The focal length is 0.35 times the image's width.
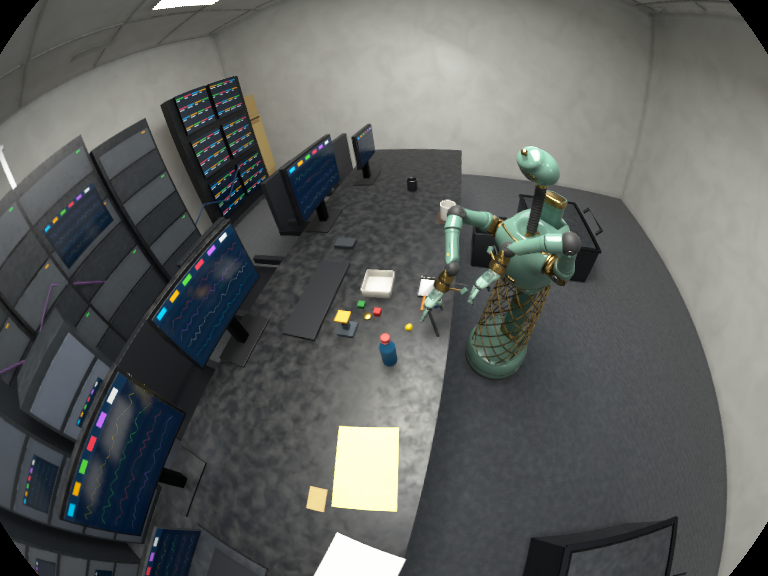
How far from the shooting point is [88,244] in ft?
4.015

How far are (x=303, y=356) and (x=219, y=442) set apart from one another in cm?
50.1

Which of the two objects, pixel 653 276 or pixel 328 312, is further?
pixel 653 276

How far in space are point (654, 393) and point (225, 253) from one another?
2.791 m

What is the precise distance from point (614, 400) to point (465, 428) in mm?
1110

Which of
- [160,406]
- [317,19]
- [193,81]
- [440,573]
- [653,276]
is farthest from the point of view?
[193,81]

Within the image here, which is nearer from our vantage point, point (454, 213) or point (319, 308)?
point (454, 213)

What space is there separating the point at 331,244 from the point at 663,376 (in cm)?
268.9

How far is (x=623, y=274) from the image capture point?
6.473 ft

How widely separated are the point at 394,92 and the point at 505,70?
1.478 m

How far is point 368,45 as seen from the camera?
8.104 feet

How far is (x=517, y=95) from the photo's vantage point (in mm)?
2515

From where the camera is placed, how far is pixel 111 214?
140.6cm

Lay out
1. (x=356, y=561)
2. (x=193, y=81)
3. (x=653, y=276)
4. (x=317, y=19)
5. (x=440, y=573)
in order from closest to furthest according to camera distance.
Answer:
(x=356, y=561), (x=440, y=573), (x=653, y=276), (x=317, y=19), (x=193, y=81)

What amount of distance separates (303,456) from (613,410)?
6.196 feet

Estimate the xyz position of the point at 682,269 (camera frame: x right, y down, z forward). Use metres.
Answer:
(3.235, -0.201, 1.635)

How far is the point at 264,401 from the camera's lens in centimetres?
89.9

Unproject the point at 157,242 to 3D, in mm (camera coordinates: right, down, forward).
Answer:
(-2114, -425, 1884)

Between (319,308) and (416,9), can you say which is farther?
(416,9)

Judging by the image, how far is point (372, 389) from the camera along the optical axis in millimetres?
902

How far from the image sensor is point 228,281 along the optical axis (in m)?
0.941

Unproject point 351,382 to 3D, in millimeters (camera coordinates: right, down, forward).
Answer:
(-117, 339, 928)

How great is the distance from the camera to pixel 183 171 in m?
2.852
